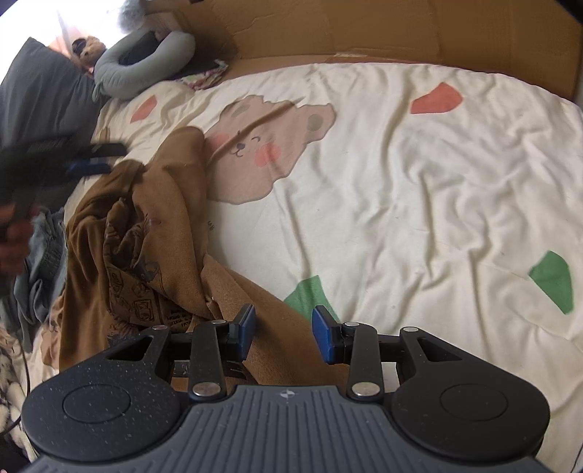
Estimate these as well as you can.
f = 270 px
In camera coordinates, the spot at [316, 94] has a depth of 0.346 metres.
As the crow flies, the spot at [148, 127] to the spot at [343, 256] is 0.502 metres.
In this photo, of the spot at [327, 332] and the spot at [343, 256], the more distant one is the spot at [343, 256].
The distance of the spot at [463, 94] from the spot at [473, 282] is about 0.245 metres.
The spot at [148, 127] has a depth from the camera of 0.484 metres.
Looking at the spot at [463, 94] and the spot at [473, 282], the one further back is the spot at [463, 94].
The spot at [493, 290] has a depth from the camera of 0.159 metres.
